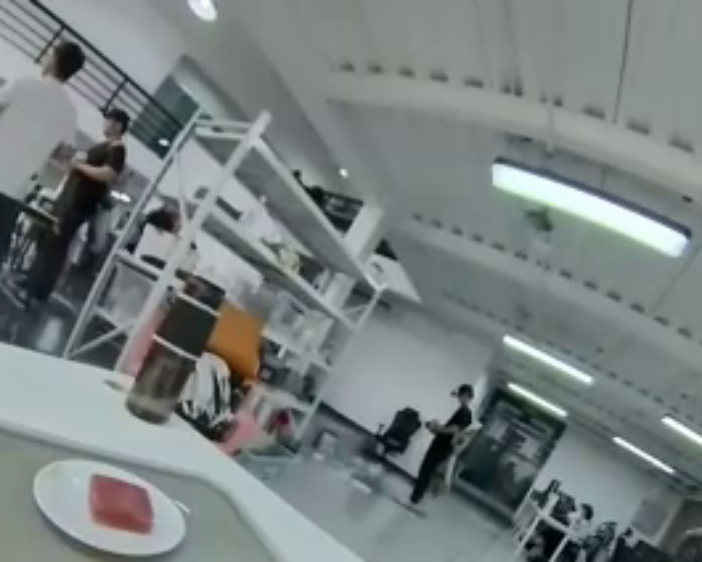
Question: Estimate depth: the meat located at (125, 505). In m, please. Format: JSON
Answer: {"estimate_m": 0.30}

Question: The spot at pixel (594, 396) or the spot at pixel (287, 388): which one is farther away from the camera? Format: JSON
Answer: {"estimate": "spot at pixel (594, 396)"}

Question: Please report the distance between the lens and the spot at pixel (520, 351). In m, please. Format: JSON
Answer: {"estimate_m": 4.86}

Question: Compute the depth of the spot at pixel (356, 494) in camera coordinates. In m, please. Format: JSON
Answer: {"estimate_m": 3.56}

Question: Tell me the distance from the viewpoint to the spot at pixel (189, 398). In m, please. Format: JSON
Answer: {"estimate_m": 1.65}

